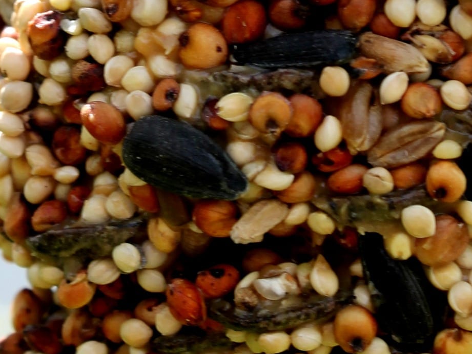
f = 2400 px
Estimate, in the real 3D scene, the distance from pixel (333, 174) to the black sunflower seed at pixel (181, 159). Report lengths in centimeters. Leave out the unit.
1.3
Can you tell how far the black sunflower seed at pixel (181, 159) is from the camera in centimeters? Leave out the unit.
19.6
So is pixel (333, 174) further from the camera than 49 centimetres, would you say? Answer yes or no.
No
